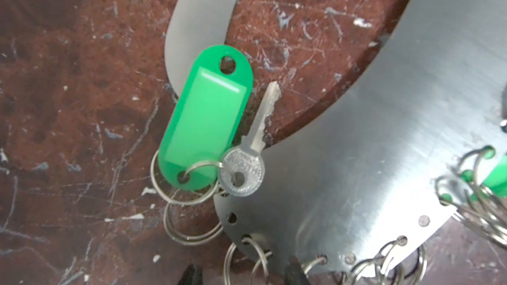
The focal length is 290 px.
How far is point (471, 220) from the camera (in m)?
0.099
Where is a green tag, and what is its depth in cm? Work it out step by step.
Position in the image: (200, 131)
Opposite edges: (177, 187), (235, 48)
Span in pixels = √((235 − 177)² + (187 − 48)²) = 151 px
Actual span ≈ 4.9 cm
Distance = focal length × actual span / span in pixels = 290 × 4.9 / 151 = 9.4 cm
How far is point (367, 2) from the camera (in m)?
0.100
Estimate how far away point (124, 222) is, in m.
0.115
